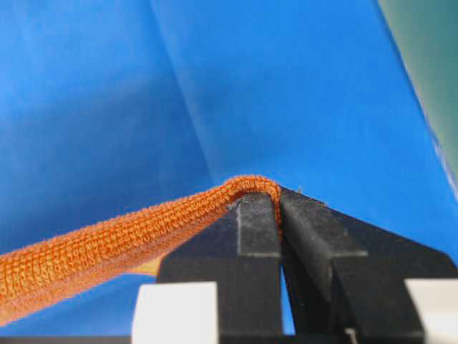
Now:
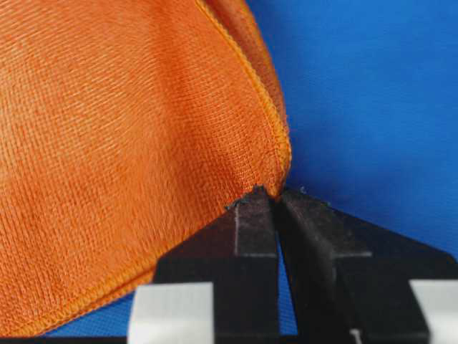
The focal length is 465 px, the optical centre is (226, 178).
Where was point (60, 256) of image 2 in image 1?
out of view
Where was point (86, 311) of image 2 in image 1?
out of view
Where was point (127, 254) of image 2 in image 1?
out of view
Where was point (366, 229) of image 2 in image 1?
on the gripper
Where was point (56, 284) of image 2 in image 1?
out of view
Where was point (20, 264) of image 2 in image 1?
out of view
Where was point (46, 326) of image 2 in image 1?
out of view
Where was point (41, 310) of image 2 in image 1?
out of view
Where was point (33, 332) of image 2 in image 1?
out of view
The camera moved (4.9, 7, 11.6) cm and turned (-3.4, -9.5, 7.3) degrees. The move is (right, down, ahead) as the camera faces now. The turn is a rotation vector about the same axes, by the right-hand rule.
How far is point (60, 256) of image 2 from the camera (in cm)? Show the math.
Match in image 1: out of view, so can't triangulate
Estimated depth ~ 16.8 cm
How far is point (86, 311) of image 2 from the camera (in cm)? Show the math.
Match in image 1: out of view, so can't triangulate
Estimated depth ~ 16.5 cm
